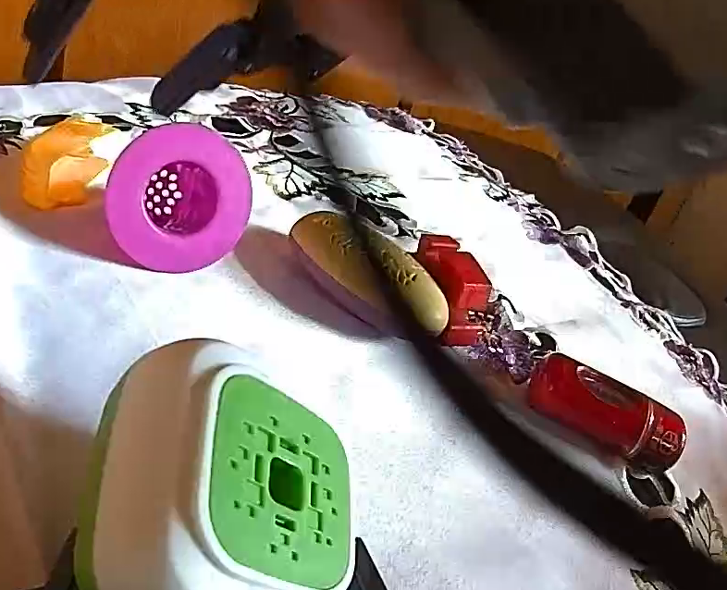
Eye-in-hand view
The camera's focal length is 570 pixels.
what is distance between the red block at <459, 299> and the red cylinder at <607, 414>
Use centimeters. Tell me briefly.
roughly 7.4cm
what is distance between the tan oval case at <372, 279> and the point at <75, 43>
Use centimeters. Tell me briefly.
roughly 35.2cm
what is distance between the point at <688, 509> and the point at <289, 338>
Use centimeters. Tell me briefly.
roughly 18.5cm
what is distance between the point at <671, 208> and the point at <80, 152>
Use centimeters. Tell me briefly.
roughly 131.0cm
